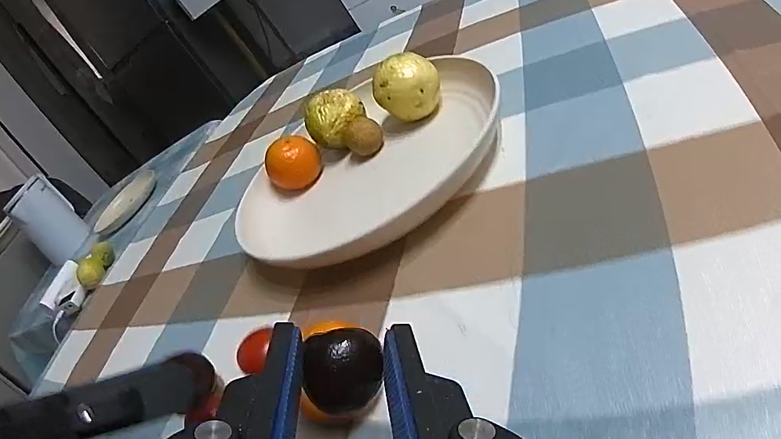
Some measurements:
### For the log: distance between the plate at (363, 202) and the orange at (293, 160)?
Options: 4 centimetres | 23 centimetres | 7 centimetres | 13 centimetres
7 centimetres

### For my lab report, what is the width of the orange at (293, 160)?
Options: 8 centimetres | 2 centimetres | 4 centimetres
4 centimetres

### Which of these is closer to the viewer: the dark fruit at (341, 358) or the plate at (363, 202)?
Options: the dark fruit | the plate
the dark fruit

